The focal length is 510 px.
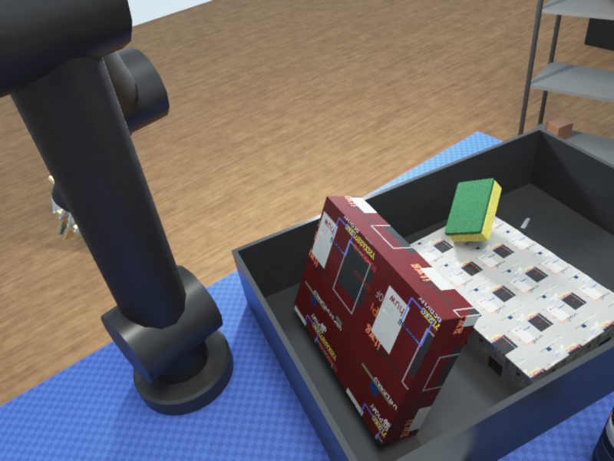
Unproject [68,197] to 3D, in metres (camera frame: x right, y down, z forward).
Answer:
(-0.229, -0.032, 0.494)

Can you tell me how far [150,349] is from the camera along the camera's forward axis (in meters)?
0.626

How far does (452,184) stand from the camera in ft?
2.972

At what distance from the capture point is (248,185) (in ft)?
7.677

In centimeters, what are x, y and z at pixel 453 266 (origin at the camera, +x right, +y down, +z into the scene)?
(22.1, 5.4, 77.8)

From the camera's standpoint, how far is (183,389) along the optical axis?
0.703 metres

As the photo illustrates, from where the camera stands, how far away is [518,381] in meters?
0.646

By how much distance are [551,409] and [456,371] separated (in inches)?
5.33

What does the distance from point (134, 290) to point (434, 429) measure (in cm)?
40.4

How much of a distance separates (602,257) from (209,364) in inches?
25.17

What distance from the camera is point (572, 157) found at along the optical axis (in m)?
0.881

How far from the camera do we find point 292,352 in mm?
621

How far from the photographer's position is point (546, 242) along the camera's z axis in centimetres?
87.2

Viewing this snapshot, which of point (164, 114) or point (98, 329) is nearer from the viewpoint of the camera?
point (164, 114)

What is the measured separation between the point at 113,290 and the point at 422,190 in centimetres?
52.8

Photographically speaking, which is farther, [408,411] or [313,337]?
[313,337]

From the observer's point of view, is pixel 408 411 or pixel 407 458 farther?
pixel 408 411

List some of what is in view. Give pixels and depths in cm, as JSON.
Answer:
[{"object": "sponge", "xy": [473, 210], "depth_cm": 78.6}, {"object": "box", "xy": [381, 317], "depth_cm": 60.9}]
